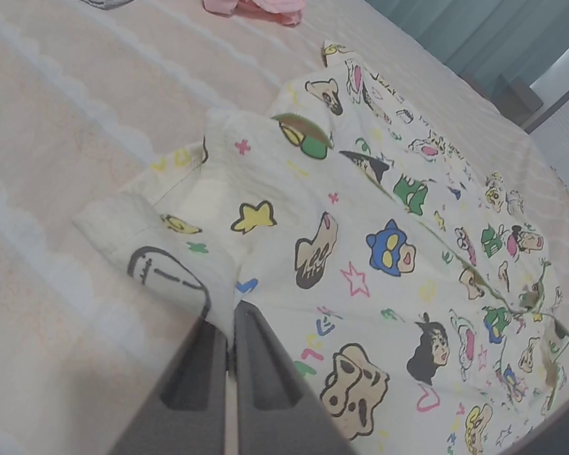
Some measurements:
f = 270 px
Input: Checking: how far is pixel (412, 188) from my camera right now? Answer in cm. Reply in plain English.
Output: Looks like 24.5cm.
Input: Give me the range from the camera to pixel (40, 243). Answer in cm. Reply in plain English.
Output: Somewhere near 8.9cm.
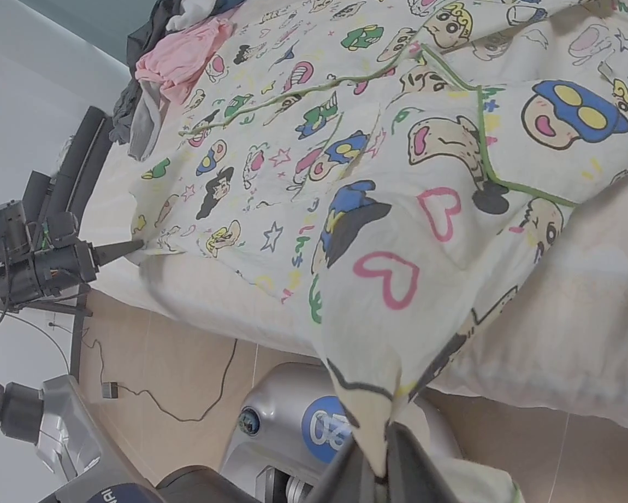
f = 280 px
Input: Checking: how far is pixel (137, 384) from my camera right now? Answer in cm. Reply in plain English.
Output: Looks like 122.1cm.
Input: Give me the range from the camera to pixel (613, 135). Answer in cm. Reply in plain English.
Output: Somewhere near 8.2cm.
